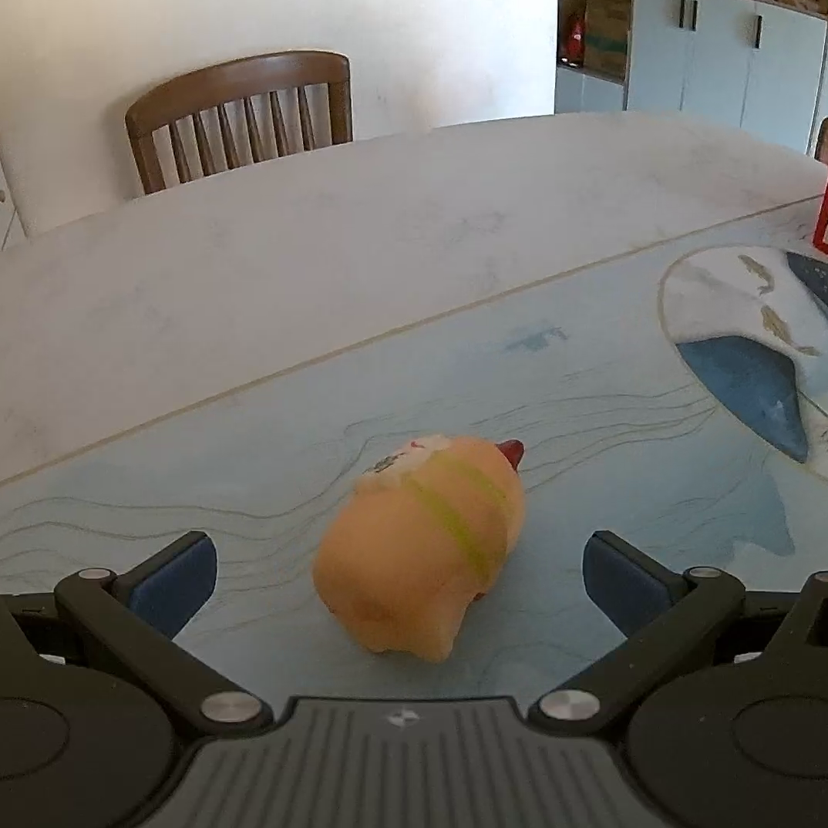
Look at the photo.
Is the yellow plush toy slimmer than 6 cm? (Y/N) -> Y.
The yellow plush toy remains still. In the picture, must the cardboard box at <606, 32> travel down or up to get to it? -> Down.
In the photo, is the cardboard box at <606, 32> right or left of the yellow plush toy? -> Right.
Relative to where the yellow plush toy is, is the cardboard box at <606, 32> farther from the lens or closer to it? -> Farther.
